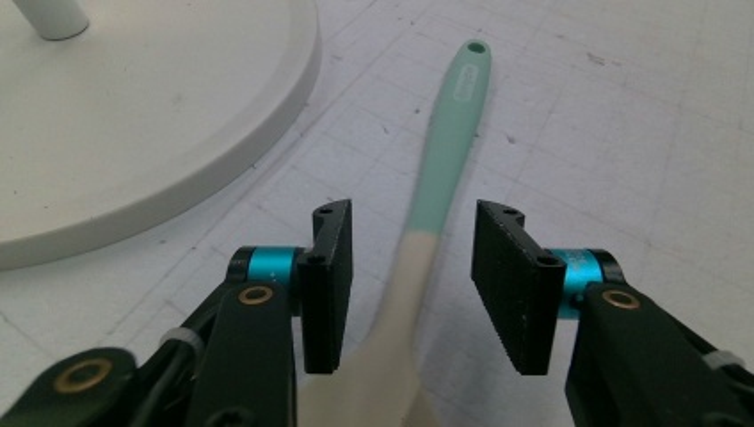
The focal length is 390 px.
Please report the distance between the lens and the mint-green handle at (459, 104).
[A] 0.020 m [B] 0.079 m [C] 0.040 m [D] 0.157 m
D

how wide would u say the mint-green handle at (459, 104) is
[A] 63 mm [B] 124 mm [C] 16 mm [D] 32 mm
C

